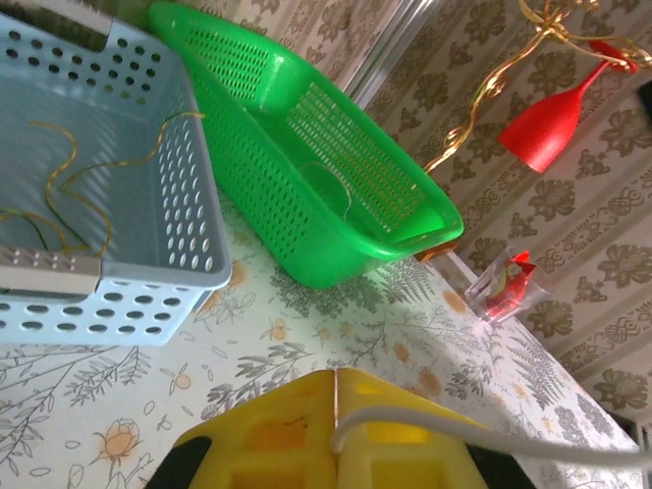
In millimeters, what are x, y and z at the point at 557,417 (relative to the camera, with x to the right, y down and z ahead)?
(278, 210, 479)

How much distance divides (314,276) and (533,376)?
352mm

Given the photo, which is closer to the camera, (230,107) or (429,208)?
(230,107)

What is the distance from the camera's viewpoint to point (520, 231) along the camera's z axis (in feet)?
2.168

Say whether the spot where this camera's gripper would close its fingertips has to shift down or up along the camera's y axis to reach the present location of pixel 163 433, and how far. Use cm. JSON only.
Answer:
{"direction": "down", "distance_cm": 7.1}

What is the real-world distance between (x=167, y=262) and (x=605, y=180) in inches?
24.21

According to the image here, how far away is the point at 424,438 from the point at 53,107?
0.413 metres

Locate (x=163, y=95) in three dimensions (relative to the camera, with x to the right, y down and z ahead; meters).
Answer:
(-0.163, -0.147, 0.386)

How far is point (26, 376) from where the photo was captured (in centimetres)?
20.1

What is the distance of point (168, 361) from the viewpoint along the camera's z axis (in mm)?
250

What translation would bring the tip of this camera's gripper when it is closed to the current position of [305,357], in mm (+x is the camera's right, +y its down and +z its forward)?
(-21, 55, 224)

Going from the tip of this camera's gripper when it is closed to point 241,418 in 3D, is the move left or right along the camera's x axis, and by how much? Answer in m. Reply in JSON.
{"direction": "left", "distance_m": 0.017}

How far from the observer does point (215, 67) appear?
505 mm

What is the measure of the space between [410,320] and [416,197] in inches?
6.36

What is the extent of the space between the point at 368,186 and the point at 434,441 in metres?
0.495

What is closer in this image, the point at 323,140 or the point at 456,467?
the point at 456,467

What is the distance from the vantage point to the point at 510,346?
53.9 cm

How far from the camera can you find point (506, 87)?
25.34 inches

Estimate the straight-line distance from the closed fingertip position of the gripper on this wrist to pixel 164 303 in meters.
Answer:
0.152

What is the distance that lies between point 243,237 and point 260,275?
4.6cm

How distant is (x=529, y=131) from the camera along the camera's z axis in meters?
0.563

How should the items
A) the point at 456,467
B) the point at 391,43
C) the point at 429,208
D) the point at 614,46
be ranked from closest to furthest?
1. the point at 456,467
2. the point at 429,208
3. the point at 614,46
4. the point at 391,43

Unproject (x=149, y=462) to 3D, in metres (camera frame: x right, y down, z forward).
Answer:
(-0.094, 0.113, 0.205)

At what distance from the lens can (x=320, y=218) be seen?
11.79 inches

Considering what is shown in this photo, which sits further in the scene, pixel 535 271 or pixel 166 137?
pixel 535 271

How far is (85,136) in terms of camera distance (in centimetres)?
34.3

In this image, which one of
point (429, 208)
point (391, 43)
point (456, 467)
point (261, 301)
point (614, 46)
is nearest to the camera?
point (456, 467)
